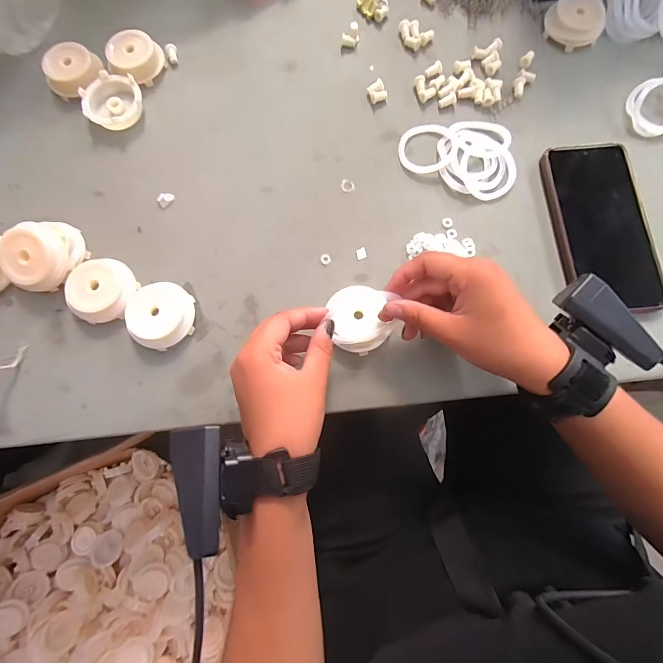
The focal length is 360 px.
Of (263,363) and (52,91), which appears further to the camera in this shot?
(52,91)

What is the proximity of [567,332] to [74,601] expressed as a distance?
0.860 m

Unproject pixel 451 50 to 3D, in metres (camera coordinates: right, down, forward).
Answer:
(0.127, -0.299, 0.380)

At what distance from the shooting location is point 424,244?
0.332m

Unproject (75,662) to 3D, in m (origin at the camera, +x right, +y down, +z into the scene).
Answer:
(-0.446, 0.575, 0.622)

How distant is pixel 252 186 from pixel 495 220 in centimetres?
23.8

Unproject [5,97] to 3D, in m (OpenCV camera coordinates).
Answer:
(-0.341, -0.245, 0.374)

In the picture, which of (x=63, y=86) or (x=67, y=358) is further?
(x=63, y=86)

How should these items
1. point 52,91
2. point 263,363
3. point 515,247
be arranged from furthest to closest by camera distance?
1. point 52,91
2. point 515,247
3. point 263,363

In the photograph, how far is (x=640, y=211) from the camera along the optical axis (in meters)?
0.333

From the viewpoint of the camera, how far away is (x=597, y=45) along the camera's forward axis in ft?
1.268

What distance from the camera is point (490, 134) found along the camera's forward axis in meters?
0.353

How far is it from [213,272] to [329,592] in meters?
0.317

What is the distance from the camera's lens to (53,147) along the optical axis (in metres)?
0.368

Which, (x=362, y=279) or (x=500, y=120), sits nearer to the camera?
(x=362, y=279)

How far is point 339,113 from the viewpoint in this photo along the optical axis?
367 mm

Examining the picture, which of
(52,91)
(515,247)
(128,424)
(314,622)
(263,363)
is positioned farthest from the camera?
(52,91)

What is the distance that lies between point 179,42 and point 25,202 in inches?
9.26

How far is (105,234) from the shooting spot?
343 millimetres

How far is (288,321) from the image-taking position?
25.1cm

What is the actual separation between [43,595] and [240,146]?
84.1 centimetres

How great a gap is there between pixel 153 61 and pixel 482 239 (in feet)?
1.264

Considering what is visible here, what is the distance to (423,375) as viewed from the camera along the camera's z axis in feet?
1.014
